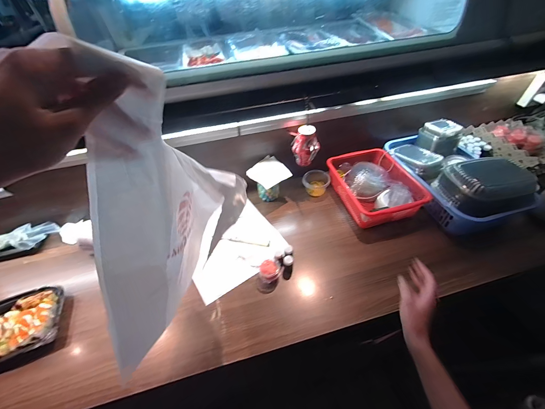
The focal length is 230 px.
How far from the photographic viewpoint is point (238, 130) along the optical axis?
0.781 m

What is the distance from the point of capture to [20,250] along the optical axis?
791 millimetres

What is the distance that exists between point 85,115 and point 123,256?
172mm

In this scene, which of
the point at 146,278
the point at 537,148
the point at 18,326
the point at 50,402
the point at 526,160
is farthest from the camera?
the point at 537,148

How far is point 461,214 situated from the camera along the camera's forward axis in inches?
28.01

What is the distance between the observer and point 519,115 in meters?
1.125

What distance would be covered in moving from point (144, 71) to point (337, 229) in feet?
2.363

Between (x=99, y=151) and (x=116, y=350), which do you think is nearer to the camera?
(x=99, y=151)

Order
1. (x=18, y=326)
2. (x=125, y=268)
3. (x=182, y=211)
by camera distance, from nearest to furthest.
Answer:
(x=125, y=268)
(x=182, y=211)
(x=18, y=326)

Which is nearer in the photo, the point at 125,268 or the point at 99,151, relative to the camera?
the point at 99,151

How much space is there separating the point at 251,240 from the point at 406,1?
106.4cm

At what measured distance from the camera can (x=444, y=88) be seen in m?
1.031

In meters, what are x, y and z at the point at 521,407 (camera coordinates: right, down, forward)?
(1.007, 0.821, 0.947)

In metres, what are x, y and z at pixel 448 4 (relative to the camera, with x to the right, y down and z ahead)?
(0.551, -0.624, 0.731)

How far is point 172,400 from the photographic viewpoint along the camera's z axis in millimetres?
1113

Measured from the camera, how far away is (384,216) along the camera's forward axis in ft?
2.552

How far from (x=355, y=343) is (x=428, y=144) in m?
0.930

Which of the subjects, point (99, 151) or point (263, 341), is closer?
point (99, 151)

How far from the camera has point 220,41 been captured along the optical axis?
864 millimetres

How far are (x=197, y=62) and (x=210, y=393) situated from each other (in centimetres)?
142.1

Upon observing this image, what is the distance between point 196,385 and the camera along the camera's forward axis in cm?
114.1

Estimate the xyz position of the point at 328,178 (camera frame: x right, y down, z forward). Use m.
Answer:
(0.221, -0.103, 0.928)

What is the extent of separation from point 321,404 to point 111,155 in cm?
133.5
